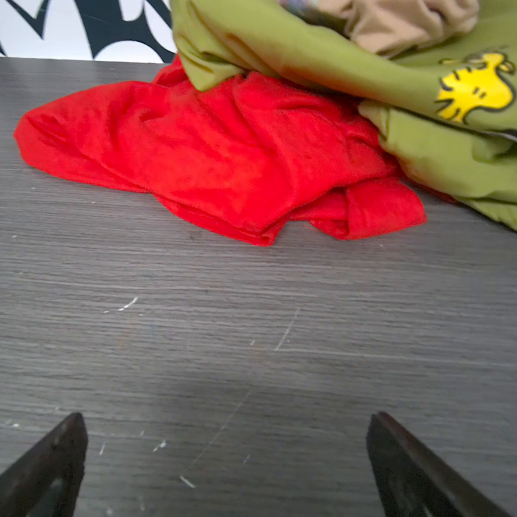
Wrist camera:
### Gripper needs to go left or right to reach the olive-green shirt at (x=506, y=147)?
Right, that's it.

### How far must the jaws travel forward to reach the level of the cloth at (x=215, y=147)?
Close to 15.6 centimetres.

### What lateral correction lines the TCP up with the cloth at (x=215, y=147)?
Something like 0.9 centimetres to the left.

### How far ahead, along the approach direction, is the olive-green shirt at (x=506, y=147) from the gripper fingers?
About 10.8 centimetres, forward only.

